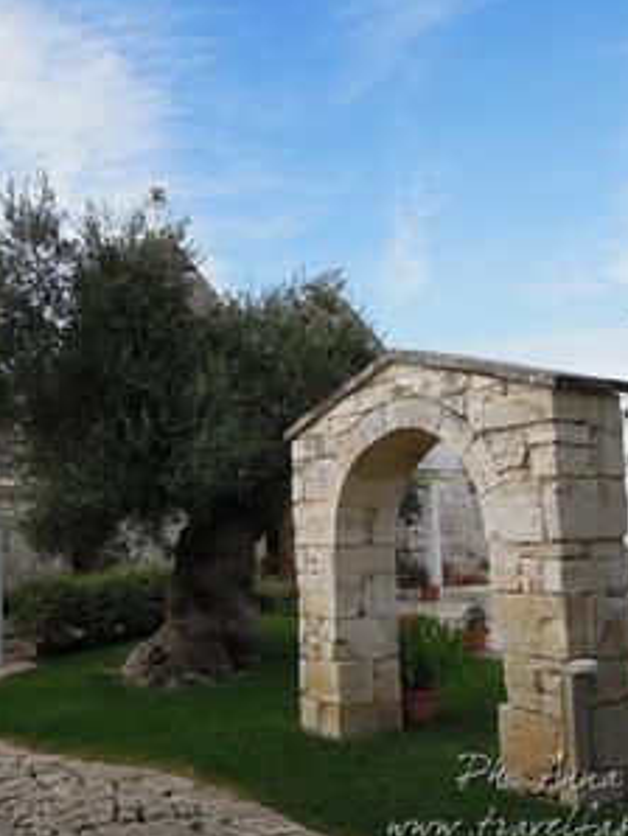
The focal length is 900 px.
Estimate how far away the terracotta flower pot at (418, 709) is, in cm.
788.3
